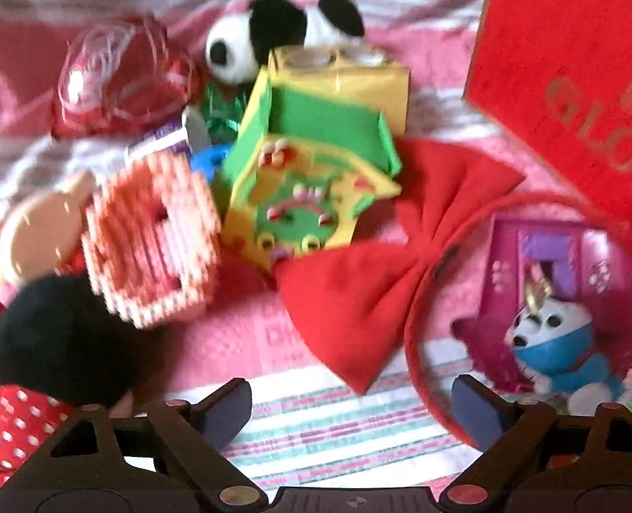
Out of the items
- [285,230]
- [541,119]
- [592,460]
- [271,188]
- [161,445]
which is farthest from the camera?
[541,119]

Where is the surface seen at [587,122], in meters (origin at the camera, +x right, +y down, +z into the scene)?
(0.204, -0.110, 0.233)

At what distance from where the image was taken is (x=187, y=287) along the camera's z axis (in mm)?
190

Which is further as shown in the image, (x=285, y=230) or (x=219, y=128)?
(x=219, y=128)

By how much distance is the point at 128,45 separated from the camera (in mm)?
272

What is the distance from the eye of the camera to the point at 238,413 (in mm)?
122

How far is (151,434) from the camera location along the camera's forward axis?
8.0cm

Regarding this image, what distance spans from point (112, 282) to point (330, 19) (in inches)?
12.17

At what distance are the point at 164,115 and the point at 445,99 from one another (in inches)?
10.70

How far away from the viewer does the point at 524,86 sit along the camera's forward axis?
0.271 metres

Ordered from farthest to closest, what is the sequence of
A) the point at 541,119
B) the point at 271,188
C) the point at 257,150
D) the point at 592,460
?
the point at 541,119 → the point at 271,188 → the point at 257,150 → the point at 592,460

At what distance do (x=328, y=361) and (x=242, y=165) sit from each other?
0.119m

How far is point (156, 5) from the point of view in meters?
0.351

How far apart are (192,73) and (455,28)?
0.366m

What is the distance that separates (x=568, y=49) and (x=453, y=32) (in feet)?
0.948

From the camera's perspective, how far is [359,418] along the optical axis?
206 mm

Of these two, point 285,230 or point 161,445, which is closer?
point 161,445

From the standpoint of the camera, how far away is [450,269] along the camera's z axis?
0.833ft

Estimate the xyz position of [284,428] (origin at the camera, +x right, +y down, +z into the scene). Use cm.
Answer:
(-1.9, 9.7, 20.6)

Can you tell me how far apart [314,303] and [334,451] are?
0.086 metres

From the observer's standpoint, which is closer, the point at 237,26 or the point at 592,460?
the point at 592,460

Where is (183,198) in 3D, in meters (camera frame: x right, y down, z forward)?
(-0.076, -0.034, 0.211)

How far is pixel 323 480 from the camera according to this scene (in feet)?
0.620
